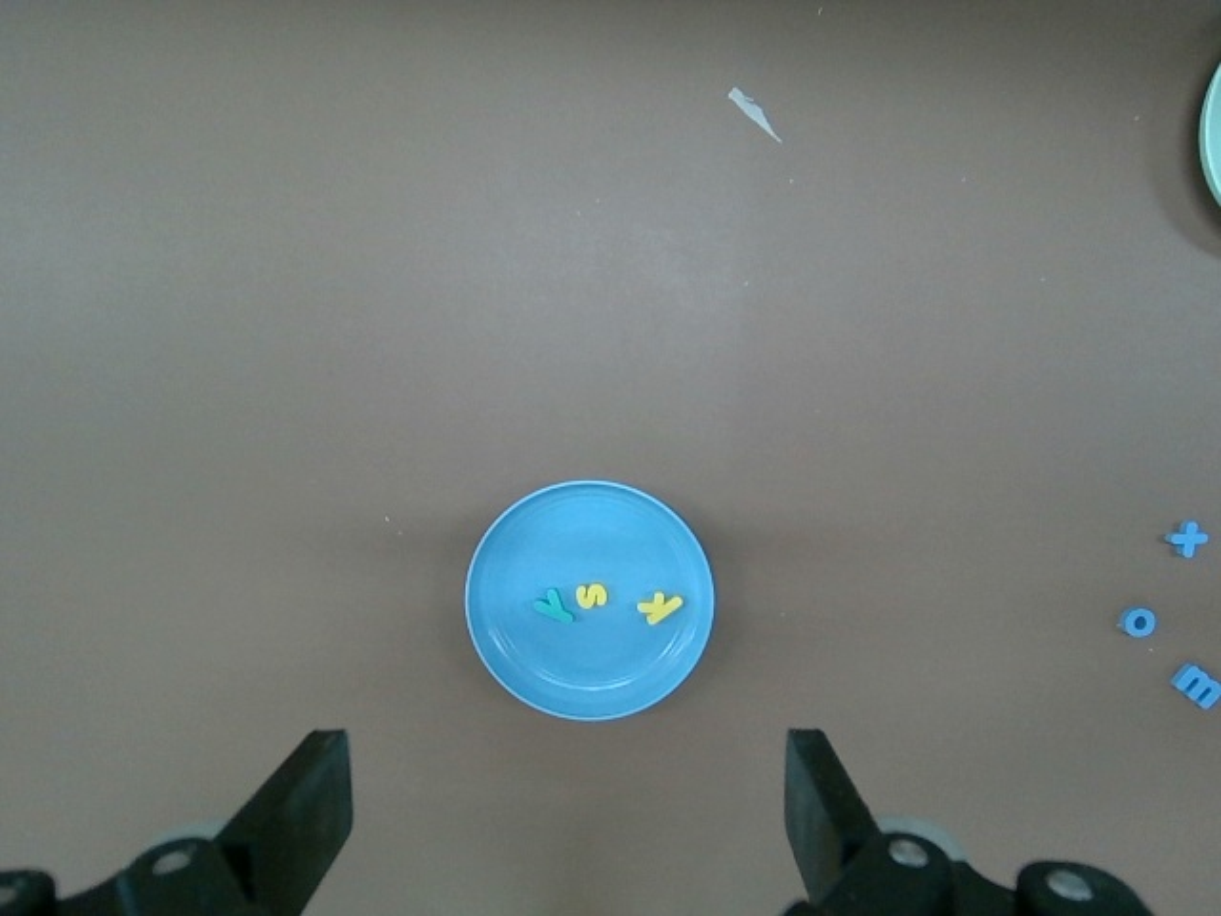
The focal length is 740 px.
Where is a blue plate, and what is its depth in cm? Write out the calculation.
Position in the image: (592, 663)
Edges: (466, 601), (712, 601)
Span in pixels = 712 − 466 = 246 px
Actual span ≈ 19.7 cm
Distance = focal length × actual span ÷ span in pixels = 740 × 19.7 ÷ 246 = 59.3 cm
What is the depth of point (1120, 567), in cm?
60.7
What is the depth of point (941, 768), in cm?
63.0
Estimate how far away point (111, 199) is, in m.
0.573
